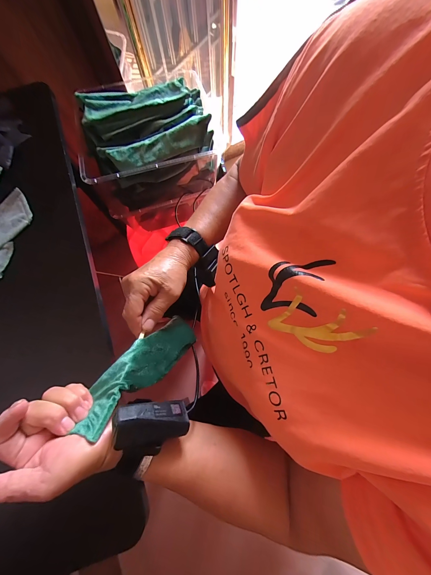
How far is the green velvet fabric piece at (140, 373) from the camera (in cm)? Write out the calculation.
Opposite edges: (73, 434), (185, 322)
True size ≈ 19.5 cm
Size in the image = √((185 - 73)² + (434 - 322)²) = 158 px
Focal length ≈ 230 px
Depth = focal length × true size / size in the image = 230 × 19.5 / 158 = 28.4 cm
